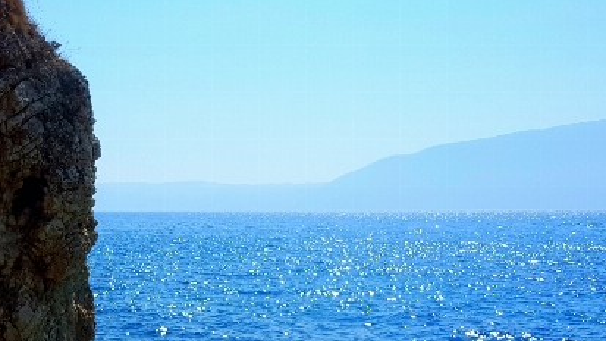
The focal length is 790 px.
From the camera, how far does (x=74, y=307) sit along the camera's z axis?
22561 millimetres

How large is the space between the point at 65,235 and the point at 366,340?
26.6 meters

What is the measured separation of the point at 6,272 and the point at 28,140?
10.9 feet

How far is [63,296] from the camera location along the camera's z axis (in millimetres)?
21492

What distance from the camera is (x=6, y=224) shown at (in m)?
18.7

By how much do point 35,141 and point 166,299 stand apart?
40174 millimetres

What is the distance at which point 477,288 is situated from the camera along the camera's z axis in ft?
236

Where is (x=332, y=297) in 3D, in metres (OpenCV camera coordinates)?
(2.12, 9.96, 62.54)

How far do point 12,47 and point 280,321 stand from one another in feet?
110

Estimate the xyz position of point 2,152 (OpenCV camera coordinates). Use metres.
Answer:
(-7.23, -0.46, 18.12)

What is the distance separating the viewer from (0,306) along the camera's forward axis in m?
18.2

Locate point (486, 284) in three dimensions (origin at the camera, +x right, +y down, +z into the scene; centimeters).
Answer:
(1634, 1049, 7568)

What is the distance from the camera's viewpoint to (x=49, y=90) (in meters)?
19.4

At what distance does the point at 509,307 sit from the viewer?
59.1 meters

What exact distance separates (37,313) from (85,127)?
5219 millimetres

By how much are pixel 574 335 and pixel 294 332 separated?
15.5m

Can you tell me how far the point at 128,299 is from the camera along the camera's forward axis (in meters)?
56.5

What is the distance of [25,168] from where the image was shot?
18.8m
